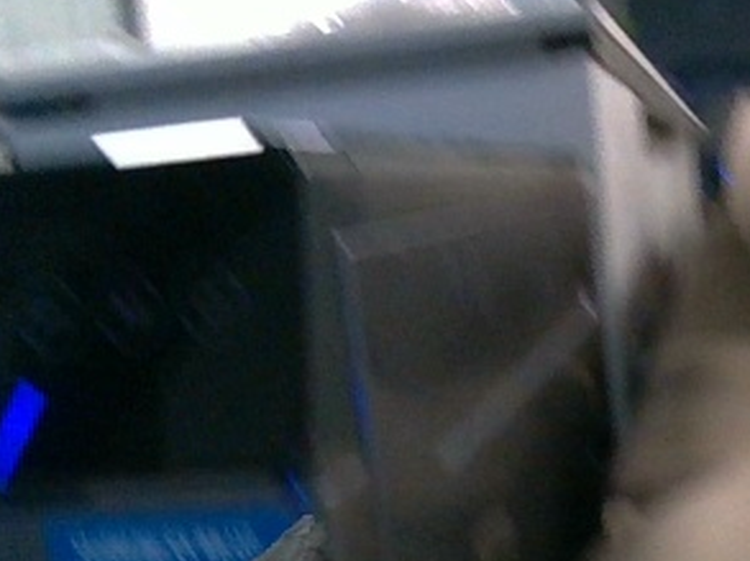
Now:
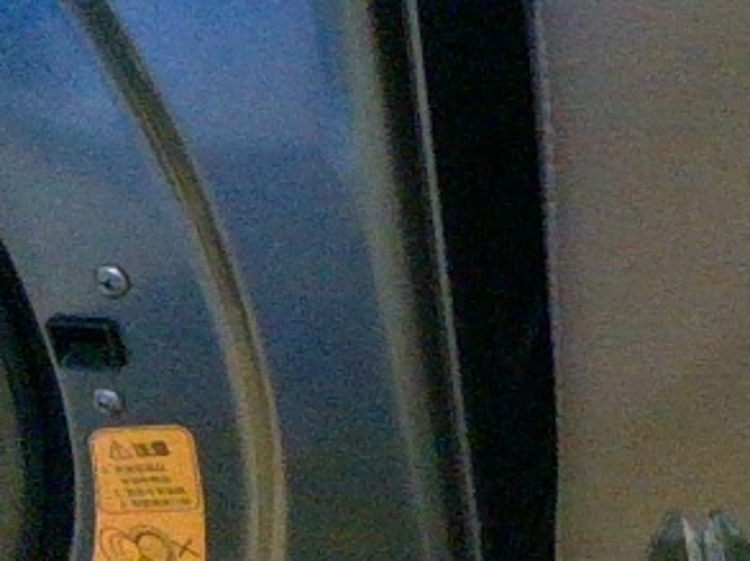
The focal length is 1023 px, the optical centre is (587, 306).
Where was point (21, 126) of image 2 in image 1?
out of view
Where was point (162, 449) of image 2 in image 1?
out of view
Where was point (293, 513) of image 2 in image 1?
out of view
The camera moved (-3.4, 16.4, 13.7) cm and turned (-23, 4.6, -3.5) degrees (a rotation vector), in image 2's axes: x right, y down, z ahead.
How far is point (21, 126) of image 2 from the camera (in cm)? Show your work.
In image 1: out of view, so can't triangulate
Depth by eye ≈ 24.4 cm
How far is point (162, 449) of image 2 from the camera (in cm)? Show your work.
In image 1: out of view, so can't triangulate
Depth by eye ≈ 29.3 cm
